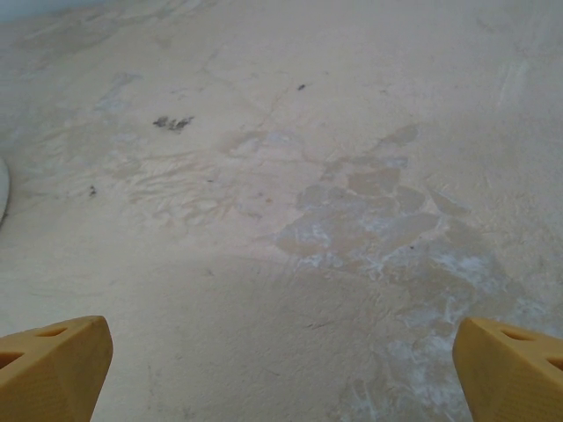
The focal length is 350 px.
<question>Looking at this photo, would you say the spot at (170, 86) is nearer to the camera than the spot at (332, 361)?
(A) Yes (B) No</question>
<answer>(B)</answer>
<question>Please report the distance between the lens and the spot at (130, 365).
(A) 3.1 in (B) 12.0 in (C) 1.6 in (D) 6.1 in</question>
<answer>(D)</answer>
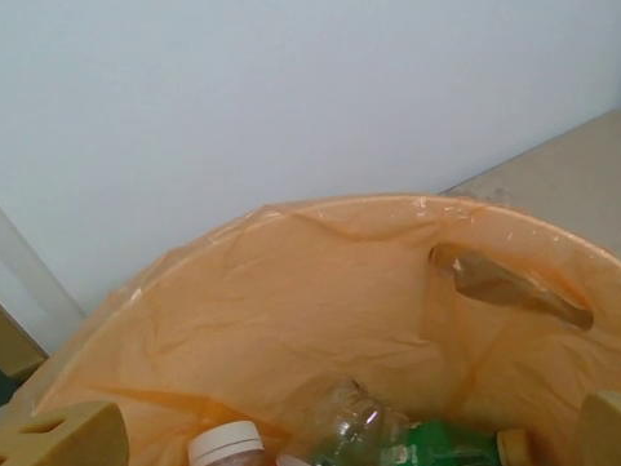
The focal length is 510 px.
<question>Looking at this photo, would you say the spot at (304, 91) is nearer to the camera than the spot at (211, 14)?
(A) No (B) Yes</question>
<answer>(A)</answer>
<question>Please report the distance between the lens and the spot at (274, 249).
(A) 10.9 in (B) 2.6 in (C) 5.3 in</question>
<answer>(A)</answer>
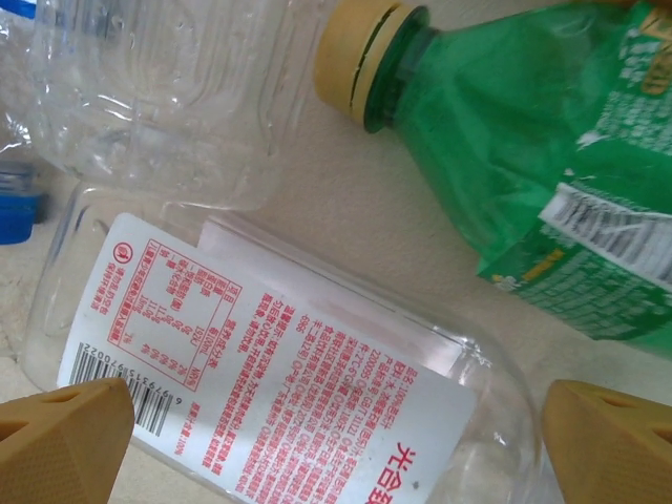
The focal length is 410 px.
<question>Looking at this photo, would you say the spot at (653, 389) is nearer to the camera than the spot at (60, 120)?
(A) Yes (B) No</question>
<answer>(A)</answer>
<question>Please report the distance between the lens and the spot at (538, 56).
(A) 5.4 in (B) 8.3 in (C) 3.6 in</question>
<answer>(C)</answer>
